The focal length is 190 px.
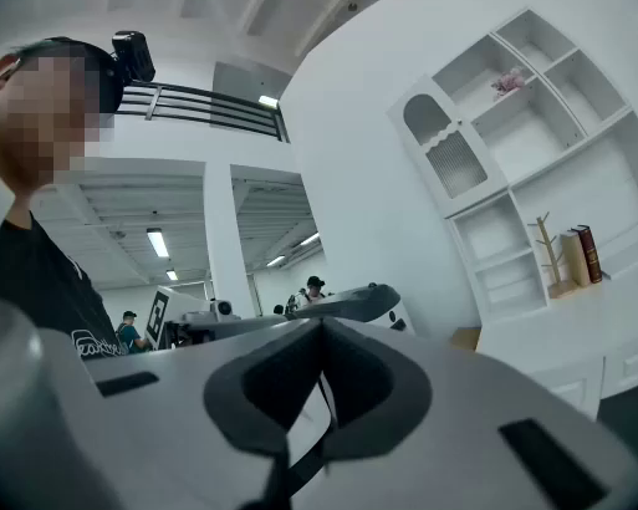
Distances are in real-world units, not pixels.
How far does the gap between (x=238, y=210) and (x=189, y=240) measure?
141.6cm

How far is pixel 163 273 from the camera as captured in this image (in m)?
4.040

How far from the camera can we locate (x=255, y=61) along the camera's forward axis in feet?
6.879

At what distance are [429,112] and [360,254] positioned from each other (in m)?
1.016

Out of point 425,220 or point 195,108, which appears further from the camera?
point 195,108

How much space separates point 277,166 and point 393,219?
49.06 inches

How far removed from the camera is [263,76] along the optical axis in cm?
240.9

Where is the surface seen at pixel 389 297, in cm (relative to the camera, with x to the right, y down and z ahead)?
(35.2, 22.1, 90.8)

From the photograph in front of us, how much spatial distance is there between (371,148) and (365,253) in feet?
2.509

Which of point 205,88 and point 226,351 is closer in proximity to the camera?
point 226,351

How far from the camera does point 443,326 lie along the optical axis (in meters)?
0.978

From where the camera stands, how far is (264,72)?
2349 millimetres

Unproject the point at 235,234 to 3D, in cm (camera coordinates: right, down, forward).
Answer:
(-59.7, -13.6, 127.7)

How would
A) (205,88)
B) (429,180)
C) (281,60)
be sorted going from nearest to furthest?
(429,180), (205,88), (281,60)

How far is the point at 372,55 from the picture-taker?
94.7 centimetres

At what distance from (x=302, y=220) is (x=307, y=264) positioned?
211.2cm

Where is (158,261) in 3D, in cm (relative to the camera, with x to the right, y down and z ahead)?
(-343.9, 25.6, 337.1)

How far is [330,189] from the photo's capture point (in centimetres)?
154.5

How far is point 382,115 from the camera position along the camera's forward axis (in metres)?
1.039

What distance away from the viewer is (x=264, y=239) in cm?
396.1

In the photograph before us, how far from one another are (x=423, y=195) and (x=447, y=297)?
0.606 metres

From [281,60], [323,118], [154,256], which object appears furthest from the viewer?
[154,256]

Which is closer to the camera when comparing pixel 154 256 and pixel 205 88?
pixel 205 88
